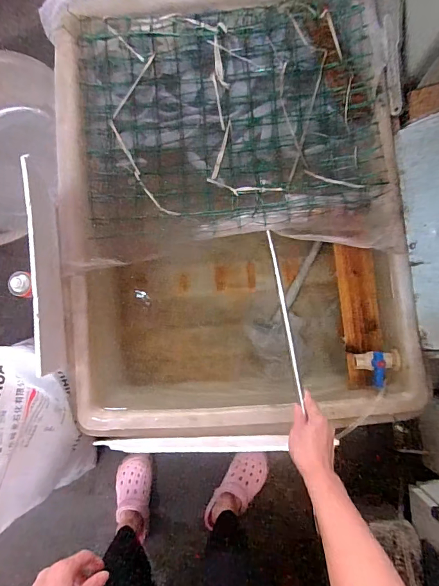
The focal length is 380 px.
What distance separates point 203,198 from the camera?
0.920m

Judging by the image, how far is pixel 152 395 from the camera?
41.59 inches

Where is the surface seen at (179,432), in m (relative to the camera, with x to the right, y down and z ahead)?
(-0.092, 0.317, 0.851)

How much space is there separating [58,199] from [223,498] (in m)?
0.874

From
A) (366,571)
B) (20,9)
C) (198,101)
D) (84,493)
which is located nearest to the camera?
(366,571)

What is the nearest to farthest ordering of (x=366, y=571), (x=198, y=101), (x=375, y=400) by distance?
1. (x=366, y=571)
2. (x=375, y=400)
3. (x=198, y=101)

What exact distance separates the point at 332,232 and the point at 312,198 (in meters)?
0.098

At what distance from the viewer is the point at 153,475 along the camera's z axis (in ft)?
3.446

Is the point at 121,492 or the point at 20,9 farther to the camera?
the point at 20,9

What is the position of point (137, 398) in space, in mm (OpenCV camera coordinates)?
(-229, 293, 1040)

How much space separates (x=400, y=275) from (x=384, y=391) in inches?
10.29

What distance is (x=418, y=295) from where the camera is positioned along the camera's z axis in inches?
33.50

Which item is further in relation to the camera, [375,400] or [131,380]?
[131,380]

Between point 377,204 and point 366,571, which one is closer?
point 366,571

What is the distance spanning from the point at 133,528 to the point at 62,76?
3.877 feet

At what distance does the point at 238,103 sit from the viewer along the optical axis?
0.944 metres

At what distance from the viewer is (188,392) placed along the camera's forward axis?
1079 millimetres

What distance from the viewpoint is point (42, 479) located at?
0.825 m

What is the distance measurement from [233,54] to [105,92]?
0.336m

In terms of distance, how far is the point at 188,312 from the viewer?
1062 mm

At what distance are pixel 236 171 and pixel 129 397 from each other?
0.667 meters

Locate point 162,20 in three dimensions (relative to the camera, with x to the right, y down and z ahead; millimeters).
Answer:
(-142, -676, 924)

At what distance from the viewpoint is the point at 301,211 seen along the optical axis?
33.96 inches
